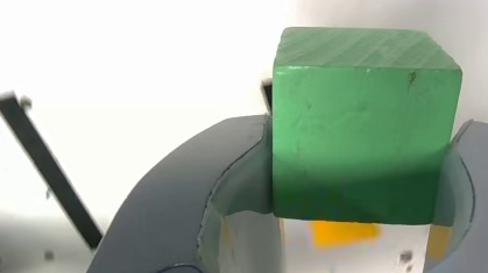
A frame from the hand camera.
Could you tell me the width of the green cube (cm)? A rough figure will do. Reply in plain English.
The span of the green cube from edge to edge is 4 cm.
